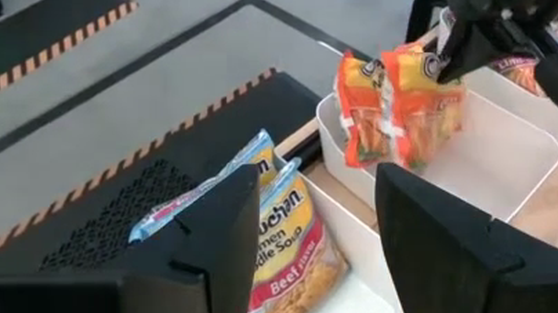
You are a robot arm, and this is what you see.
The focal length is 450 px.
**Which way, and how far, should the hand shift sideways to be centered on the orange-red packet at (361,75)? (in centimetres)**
It's 7.3 centimetres to the right.

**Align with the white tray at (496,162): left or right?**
My answer: right.

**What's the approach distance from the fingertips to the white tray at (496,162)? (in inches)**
12.7 inches in the pointing direction.

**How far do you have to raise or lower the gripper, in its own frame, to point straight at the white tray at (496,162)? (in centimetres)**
The gripper should go 15.9 centimetres down.

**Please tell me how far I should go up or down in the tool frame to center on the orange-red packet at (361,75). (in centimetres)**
You'd move 6.5 centimetres down.

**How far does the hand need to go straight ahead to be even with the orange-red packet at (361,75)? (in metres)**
About 0.324 metres.

